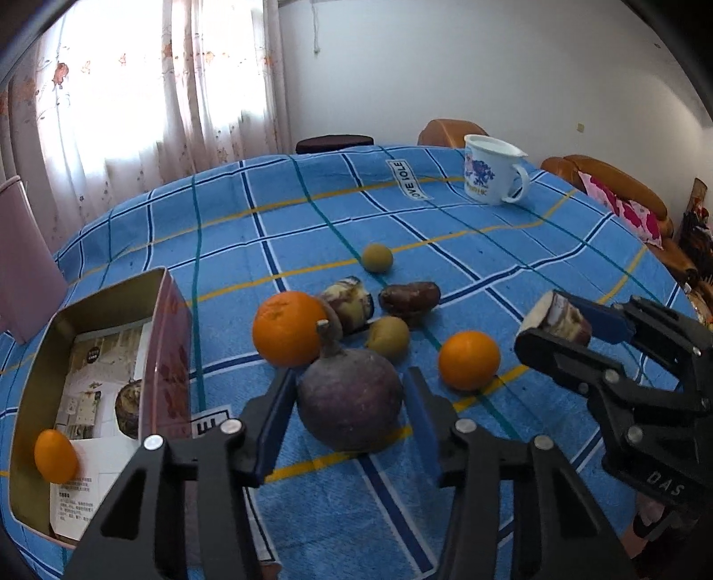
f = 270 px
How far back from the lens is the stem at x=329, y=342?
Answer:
11 centimeters
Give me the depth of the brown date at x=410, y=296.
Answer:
17 centimeters
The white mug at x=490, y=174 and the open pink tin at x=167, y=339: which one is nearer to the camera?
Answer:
the open pink tin
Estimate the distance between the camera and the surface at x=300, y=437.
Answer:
13 centimeters
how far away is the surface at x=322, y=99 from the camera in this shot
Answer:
190 centimeters
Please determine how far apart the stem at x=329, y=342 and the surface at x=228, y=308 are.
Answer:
13 centimeters
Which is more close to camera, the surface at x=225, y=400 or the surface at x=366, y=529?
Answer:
the surface at x=366, y=529
